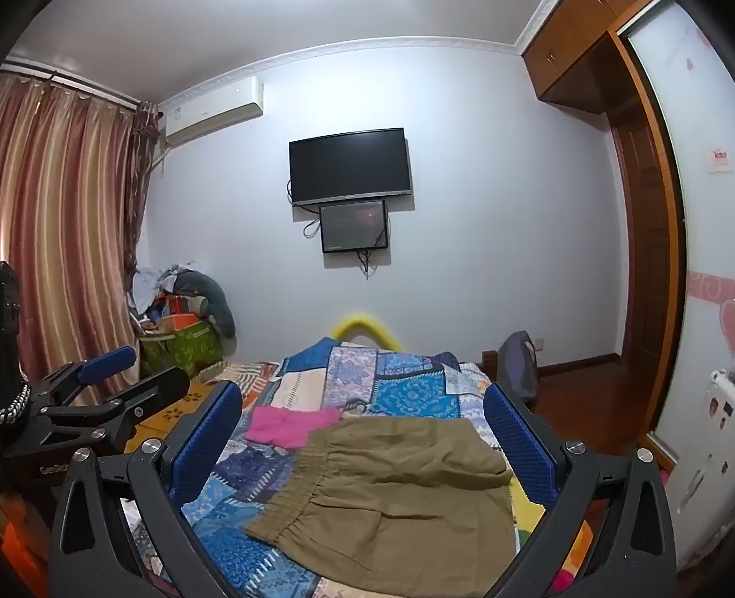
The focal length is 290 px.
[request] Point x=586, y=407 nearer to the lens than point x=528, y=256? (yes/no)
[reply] yes
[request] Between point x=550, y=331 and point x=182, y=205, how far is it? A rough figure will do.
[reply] 2.8 m
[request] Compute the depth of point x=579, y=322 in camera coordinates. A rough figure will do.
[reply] 1.7 m
